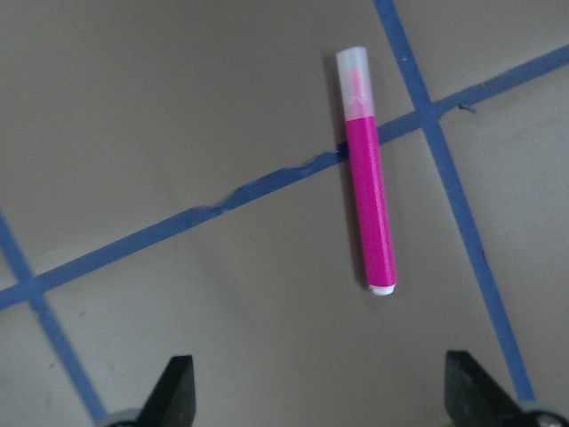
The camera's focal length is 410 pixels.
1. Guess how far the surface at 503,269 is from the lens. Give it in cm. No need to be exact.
24 cm
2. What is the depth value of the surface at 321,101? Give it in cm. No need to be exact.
23 cm
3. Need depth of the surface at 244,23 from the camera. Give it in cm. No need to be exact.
22 cm
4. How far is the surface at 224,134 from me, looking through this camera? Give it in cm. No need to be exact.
23 cm
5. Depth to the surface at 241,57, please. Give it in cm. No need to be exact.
22 cm
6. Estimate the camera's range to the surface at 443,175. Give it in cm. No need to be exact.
23 cm
